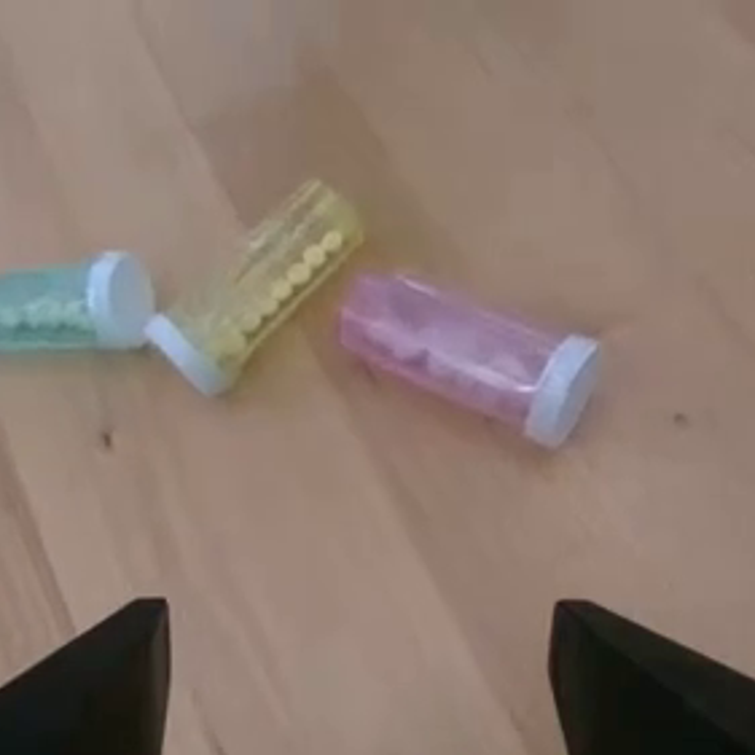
**Question:** Wider than 0.01 meters? I mean the purple bottle. True or false?
**Answer:** true

**Question:** The purple bottle — depth in m? Round it.
**Answer:** 0.21 meters

**Question:** Next: overall length of the purple bottle. Answer in m. Round it.
**Answer:** 0.07 meters

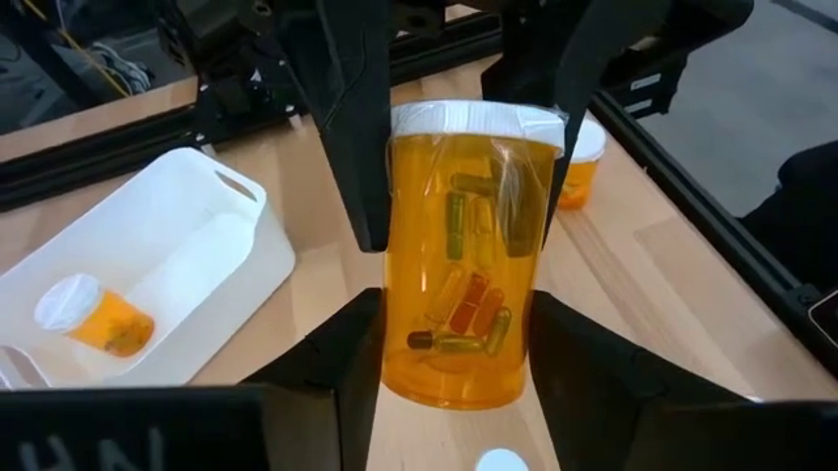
**Question:** Wider than 0.053 meters? I mean the orange medicine bottle. True or false?
**Answer:** false

**Question:** The orange medicine bottle — depth in m? Round it.
**Answer:** 0.09 meters

**Question:** Next: overall length of the orange medicine bottle. Answer in m. Round it.
**Answer:** 0.07 meters

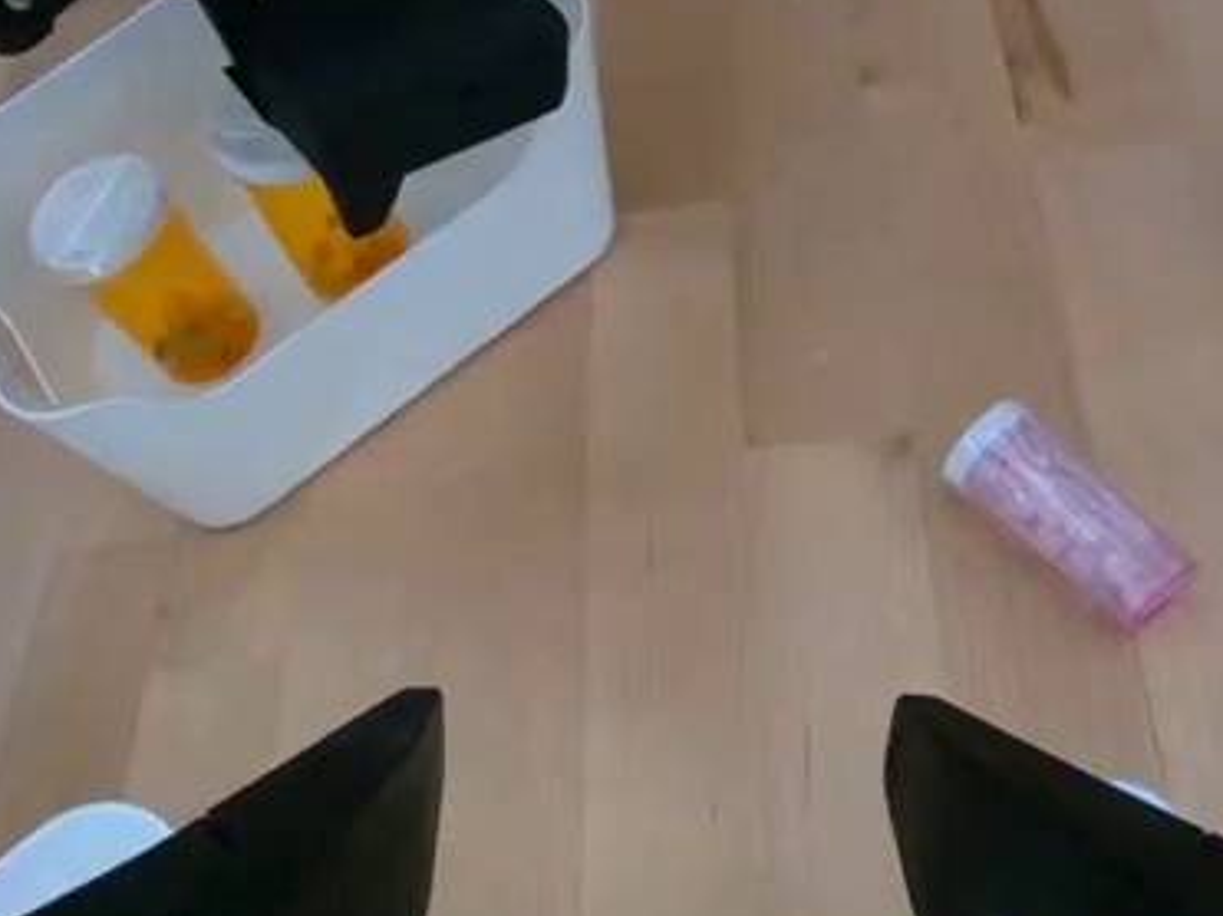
**Question:** The pink bottle — depth in m? Round it.
**Answer:** 0.26 meters

**Question:** Next: overall length of the pink bottle. Answer in m. Round it.
**Answer:** 0.06 meters

